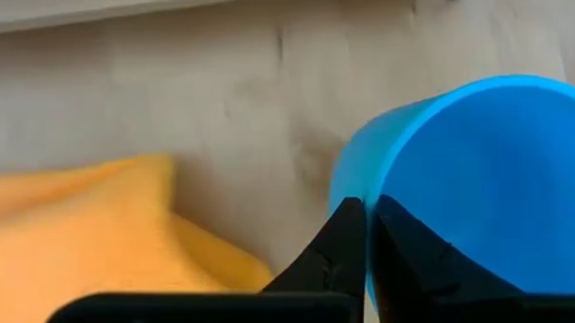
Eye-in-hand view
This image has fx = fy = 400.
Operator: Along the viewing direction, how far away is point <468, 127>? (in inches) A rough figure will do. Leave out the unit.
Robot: 6
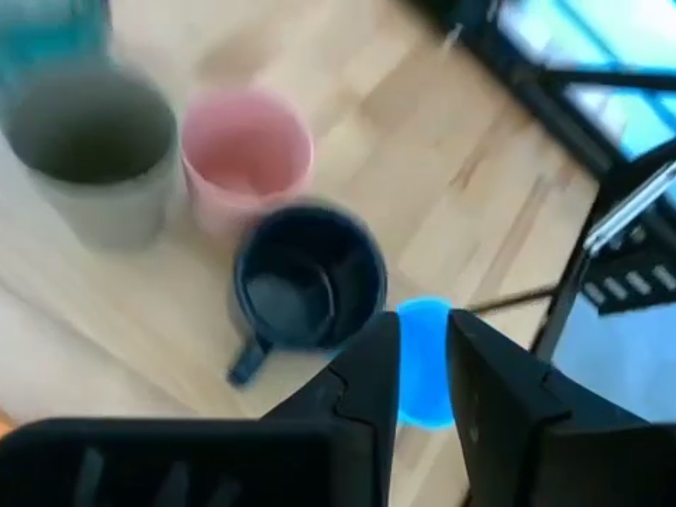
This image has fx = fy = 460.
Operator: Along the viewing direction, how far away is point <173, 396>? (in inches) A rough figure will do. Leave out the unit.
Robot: 13
